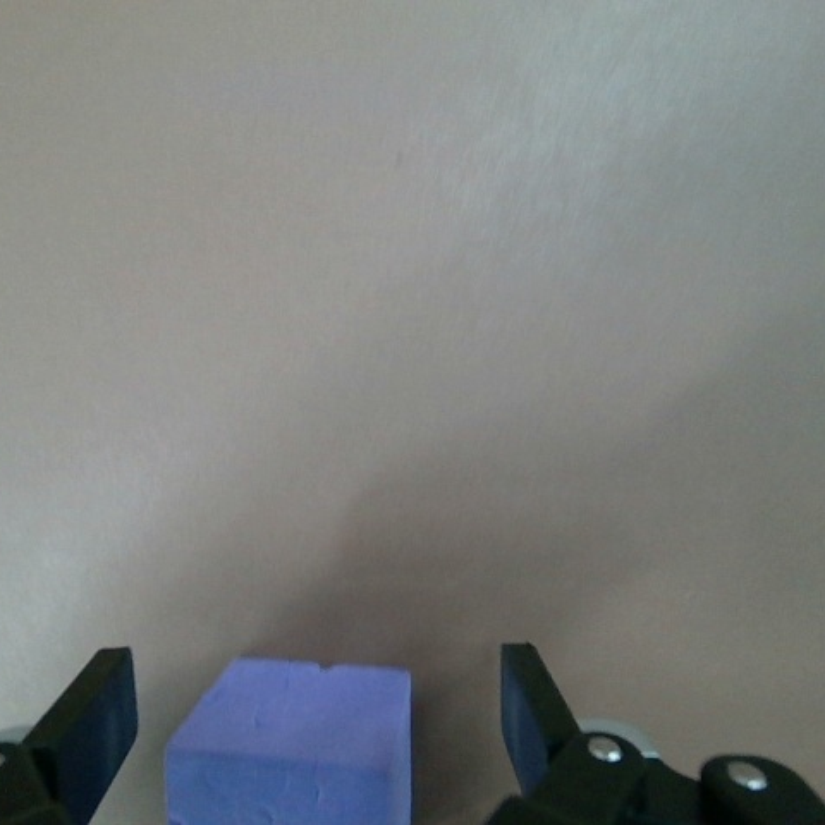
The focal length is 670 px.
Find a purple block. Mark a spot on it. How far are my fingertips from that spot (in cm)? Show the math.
Where the fingertips would meet: pixel (319, 657), depth ≈ 16.4 cm
Purple block: pixel (293, 743), depth ≈ 17.4 cm
Ahead = object depth - fingertip depth = 17.4 - 16.4 = 1.0 cm
Right of the fingertips ≈ -0.8 cm
Down from the fingertips ≈ 2.6 cm
Straight-line distance = sqrt(ahead^2 + right^2 + down^2) = sqrt(1.0^2 + (-0.8)^2 + 2.6^2) = 2.9 cm
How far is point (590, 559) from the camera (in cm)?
21.0
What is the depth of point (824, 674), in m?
0.202
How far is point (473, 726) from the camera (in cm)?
21.9
